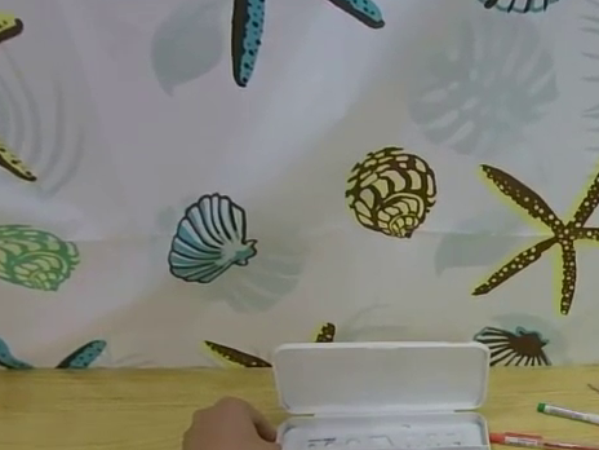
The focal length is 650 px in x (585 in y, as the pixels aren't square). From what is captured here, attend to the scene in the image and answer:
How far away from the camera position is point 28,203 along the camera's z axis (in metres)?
0.666

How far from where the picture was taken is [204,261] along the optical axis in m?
0.642

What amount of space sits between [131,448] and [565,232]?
47.2 centimetres

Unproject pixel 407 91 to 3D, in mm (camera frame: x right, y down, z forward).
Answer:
(89, -123, 560)

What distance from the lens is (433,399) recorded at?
0.617 meters

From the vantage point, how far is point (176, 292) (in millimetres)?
708

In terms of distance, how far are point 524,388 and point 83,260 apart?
45.4cm

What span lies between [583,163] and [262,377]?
427 millimetres

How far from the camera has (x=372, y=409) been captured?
628mm

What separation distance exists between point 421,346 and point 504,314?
0.387ft

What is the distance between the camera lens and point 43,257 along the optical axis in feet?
2.289

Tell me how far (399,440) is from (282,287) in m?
0.206

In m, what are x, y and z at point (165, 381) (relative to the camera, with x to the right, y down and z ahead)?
(-0.140, 0.187, 0.754)

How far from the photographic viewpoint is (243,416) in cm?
54.8

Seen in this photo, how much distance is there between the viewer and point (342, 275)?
0.665 meters

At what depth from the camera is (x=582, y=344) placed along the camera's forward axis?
66.5 cm

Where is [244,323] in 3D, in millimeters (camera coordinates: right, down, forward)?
(-56, 113, 715)
